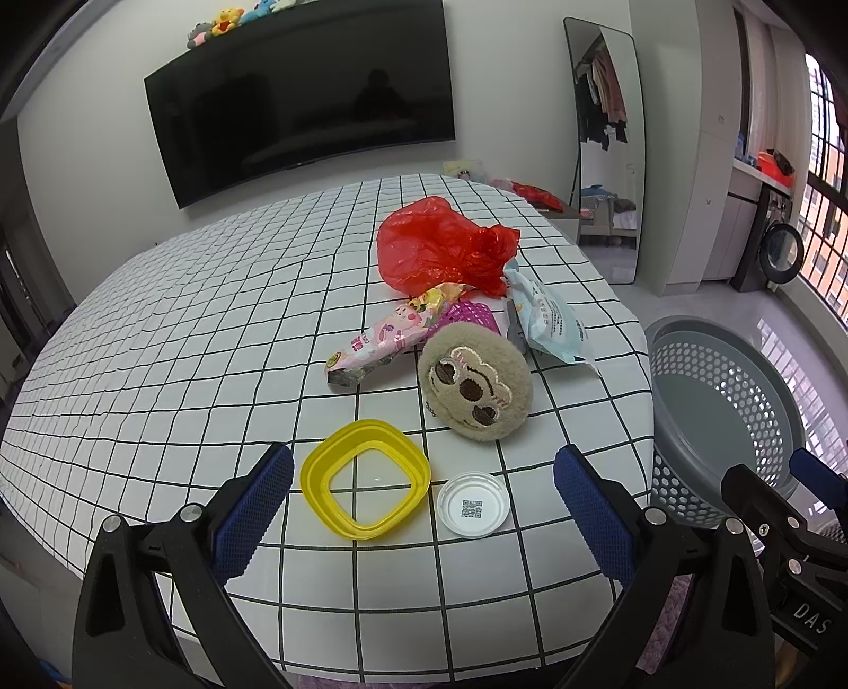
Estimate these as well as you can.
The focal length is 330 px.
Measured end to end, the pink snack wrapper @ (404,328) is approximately 0.12 metres.
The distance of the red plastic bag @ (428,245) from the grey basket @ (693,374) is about 0.40 metres.
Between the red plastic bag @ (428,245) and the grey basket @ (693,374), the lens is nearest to the red plastic bag.
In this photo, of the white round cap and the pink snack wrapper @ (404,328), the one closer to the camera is the white round cap.
